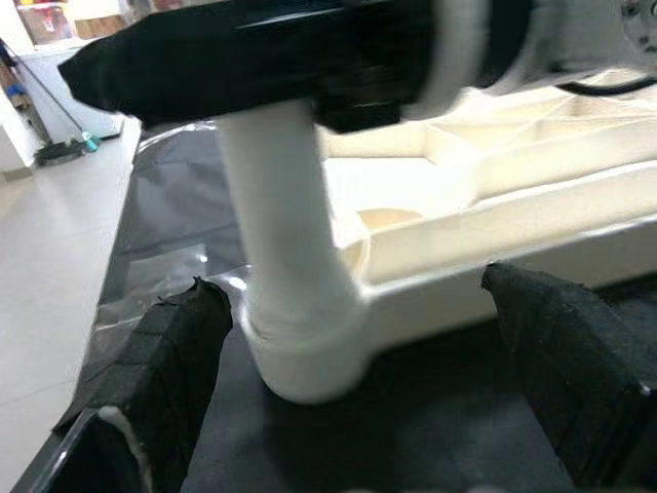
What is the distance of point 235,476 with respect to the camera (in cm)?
17.1

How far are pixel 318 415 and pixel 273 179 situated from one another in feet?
0.363

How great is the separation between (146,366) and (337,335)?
0.116 metres

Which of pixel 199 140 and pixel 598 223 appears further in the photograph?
pixel 199 140

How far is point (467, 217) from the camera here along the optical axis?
0.634 ft

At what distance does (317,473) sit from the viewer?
6.55 inches

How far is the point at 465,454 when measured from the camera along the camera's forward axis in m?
0.165

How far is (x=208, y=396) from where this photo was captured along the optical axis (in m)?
0.089

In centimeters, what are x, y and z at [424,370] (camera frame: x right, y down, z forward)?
(4.4, 5.8, 19.8)

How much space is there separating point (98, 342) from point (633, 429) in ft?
0.858

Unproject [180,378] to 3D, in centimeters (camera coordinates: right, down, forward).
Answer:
(-2.7, 2.3, 7.4)

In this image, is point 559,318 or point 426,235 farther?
point 426,235

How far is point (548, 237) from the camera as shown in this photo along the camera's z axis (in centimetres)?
20.2

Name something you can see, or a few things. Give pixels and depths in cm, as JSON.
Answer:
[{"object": "socket", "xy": [308, 349], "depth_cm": 17.5}]

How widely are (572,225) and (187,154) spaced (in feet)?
1.480

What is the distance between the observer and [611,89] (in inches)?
7.99

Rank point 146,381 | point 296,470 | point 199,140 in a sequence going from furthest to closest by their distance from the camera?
1. point 199,140
2. point 296,470
3. point 146,381

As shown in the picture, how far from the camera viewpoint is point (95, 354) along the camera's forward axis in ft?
0.770
